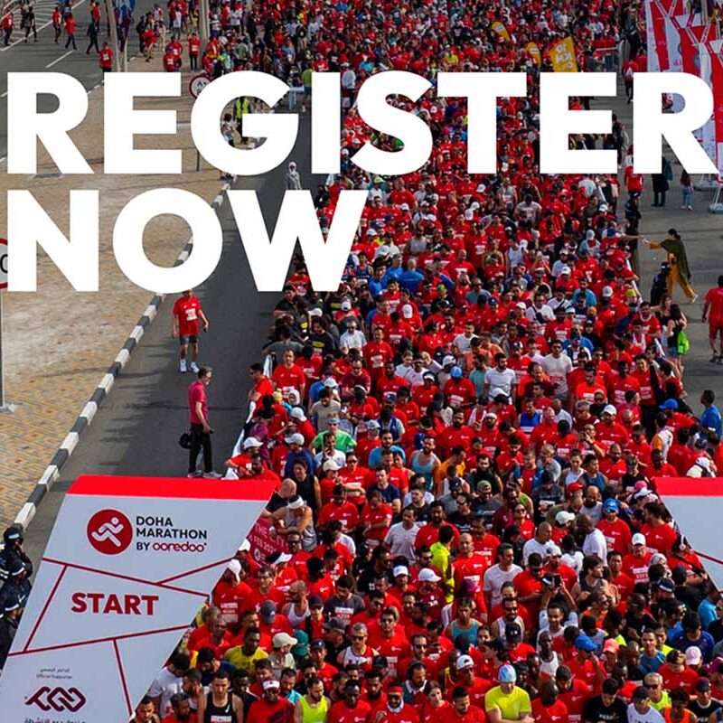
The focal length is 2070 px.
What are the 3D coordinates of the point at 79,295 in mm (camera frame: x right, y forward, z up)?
(-4664, 34250, 1082)

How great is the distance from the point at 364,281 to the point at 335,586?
34.9ft

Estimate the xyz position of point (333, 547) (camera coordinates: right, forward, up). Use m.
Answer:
(-0.25, 19.16, -1.72)

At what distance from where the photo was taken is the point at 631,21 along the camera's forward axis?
181 feet

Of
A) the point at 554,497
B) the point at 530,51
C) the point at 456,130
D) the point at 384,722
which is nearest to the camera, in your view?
the point at 384,722

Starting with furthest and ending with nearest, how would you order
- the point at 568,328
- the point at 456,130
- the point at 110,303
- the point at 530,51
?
the point at 530,51 > the point at 456,130 > the point at 110,303 > the point at 568,328

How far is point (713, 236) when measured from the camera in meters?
37.7

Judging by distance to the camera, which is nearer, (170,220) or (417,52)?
(170,220)

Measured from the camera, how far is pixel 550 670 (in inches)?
669

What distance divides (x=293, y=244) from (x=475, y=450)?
14.2 m

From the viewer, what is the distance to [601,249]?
30031 millimetres

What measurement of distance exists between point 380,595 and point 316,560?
0.98 m

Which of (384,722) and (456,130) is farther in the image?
(456,130)

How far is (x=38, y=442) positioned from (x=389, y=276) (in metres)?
5.42

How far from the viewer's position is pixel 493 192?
33.8m

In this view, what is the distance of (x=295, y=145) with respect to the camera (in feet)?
154

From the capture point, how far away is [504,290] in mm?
28406

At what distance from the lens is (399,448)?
22.0 meters

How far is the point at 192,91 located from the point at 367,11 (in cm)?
1668

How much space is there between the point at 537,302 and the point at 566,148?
12.7m

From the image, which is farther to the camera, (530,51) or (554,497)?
(530,51)

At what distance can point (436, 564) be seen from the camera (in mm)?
19094

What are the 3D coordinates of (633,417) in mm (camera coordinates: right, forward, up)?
(3008, 22891, -613)
